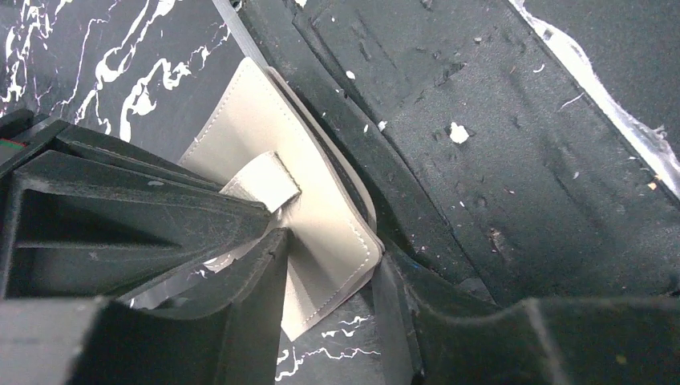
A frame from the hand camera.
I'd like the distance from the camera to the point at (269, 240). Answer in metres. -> I'd estimate 0.128 metres.
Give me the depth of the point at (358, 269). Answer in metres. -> Approximately 0.128 metres.
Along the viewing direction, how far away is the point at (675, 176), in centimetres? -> 9.7 centimetres from the camera.
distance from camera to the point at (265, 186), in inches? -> Roughly 5.6 inches.
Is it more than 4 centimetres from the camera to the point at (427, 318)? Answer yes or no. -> yes
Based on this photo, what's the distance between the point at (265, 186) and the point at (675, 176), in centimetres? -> I get 13.3 centimetres.
